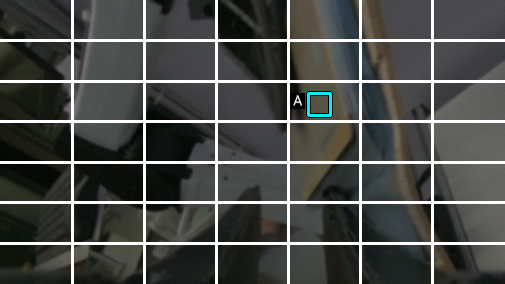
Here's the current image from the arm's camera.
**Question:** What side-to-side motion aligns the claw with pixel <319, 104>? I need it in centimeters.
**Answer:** right: 0.9 centimetres

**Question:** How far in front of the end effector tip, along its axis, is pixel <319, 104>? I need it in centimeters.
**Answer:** 1.9 centimetres

